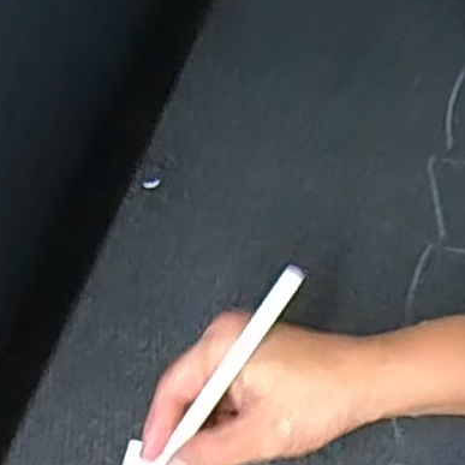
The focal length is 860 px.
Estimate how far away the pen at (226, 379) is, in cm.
37.8
